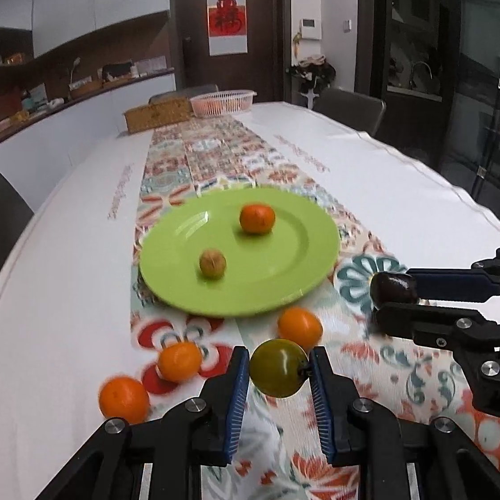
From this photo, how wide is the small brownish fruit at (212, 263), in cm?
2.6
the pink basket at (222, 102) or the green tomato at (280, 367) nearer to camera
green tomato
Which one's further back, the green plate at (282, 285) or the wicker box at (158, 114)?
wicker box
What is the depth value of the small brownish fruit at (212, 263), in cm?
25.0
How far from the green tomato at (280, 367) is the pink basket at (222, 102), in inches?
41.3
